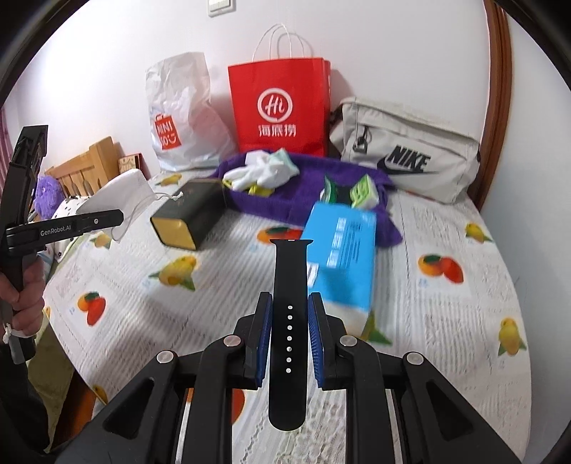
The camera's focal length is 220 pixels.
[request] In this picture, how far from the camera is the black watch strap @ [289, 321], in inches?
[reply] roughly 4.5 inches
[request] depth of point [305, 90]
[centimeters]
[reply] roughly 40.2 centimeters
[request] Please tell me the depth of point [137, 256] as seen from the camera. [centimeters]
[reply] roughly 31.4 centimeters
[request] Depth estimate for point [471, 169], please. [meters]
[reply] roughly 0.356 meters
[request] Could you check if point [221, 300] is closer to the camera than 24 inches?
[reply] yes
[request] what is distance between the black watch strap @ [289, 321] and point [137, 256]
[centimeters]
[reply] roughly 33.0 centimeters
